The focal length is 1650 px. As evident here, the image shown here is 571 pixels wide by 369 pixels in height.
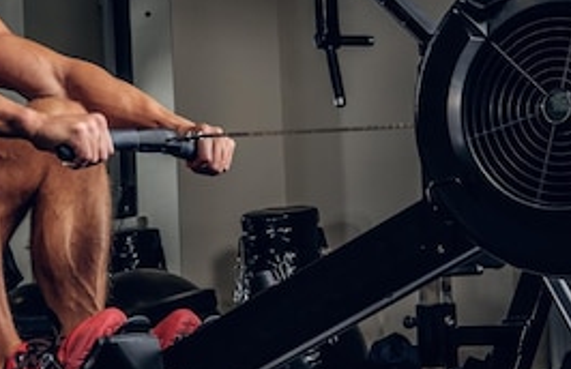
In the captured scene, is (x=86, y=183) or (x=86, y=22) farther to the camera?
(x=86, y=22)

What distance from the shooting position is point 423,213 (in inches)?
90.8

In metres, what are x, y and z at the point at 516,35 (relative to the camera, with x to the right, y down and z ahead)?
(0.31, -0.20, 2.24)

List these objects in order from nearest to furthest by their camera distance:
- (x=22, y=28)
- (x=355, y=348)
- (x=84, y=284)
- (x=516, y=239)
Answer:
(x=516, y=239), (x=84, y=284), (x=355, y=348), (x=22, y=28)

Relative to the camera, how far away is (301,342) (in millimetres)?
2345

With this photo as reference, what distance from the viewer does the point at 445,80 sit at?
2285 millimetres

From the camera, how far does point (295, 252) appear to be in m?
5.53

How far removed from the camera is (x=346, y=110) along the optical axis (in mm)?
6162

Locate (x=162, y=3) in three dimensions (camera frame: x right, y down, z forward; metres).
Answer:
(-0.49, -0.72, 6.55)

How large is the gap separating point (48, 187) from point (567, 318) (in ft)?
2.79

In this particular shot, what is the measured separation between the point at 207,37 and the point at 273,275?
1.45m

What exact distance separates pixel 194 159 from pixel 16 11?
5.67 meters

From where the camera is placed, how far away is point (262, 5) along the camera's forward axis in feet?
21.9

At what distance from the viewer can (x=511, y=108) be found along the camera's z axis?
88.6 inches

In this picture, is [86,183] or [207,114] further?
[207,114]

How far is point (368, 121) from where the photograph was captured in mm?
5991

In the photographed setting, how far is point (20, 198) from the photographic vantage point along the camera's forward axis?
2.68 m

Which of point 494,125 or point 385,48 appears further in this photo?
point 385,48

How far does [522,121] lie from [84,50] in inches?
237

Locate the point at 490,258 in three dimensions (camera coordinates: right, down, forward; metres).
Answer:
(0.30, 0.11, 2.41)

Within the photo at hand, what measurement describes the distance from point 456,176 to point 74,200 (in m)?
0.69

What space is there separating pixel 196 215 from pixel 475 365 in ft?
6.99

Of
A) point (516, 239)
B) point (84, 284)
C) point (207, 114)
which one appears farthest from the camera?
point (207, 114)
